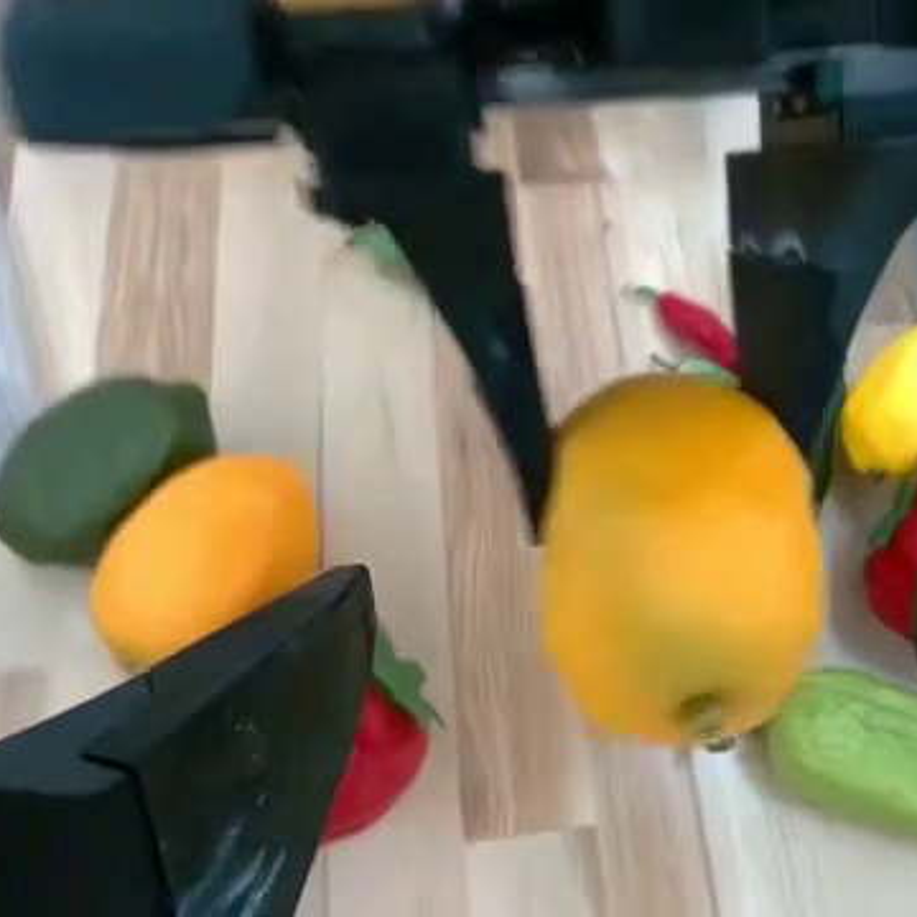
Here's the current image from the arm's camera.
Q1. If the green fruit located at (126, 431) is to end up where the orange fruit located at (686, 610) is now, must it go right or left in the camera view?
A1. right

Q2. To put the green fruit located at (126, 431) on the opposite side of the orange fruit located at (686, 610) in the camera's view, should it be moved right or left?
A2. right

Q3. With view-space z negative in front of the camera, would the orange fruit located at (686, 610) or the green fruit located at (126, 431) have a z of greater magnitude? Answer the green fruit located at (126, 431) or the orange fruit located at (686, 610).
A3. the green fruit

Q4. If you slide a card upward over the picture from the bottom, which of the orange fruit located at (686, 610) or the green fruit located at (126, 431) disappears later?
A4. the green fruit

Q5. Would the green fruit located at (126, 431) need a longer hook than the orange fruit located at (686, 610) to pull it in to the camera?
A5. yes

